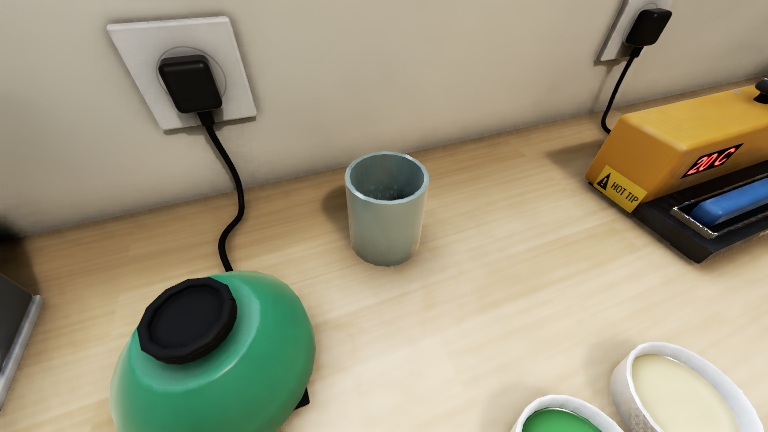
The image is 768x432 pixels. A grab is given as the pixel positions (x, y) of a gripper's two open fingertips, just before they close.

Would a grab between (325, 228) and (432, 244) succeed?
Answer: No

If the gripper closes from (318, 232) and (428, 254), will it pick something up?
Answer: No

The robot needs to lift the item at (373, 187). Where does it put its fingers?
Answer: [[335, 200], [436, 203]]

